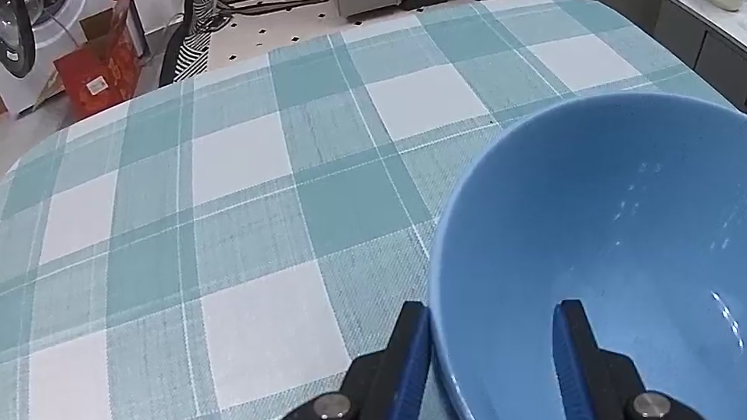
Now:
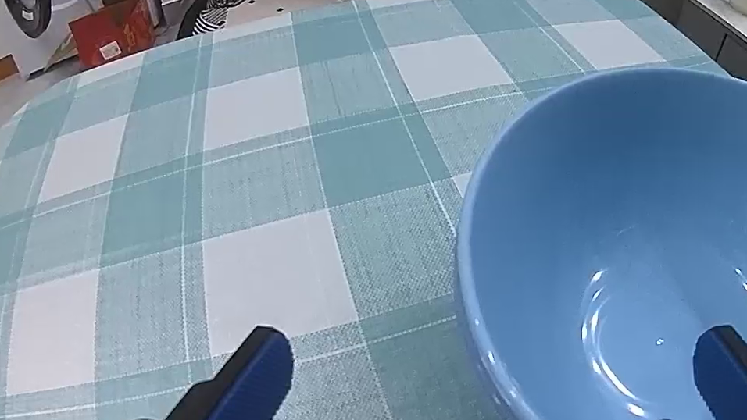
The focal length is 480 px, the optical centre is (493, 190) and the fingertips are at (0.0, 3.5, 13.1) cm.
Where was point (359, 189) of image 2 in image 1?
[344, 237]
